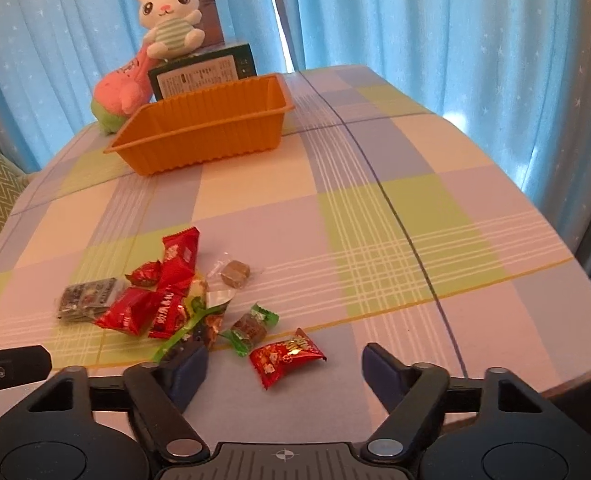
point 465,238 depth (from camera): 304 mm
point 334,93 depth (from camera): 642 mm
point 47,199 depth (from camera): 512 mm
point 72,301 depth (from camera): 282 mm
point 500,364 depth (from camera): 205 mm
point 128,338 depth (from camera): 270 mm
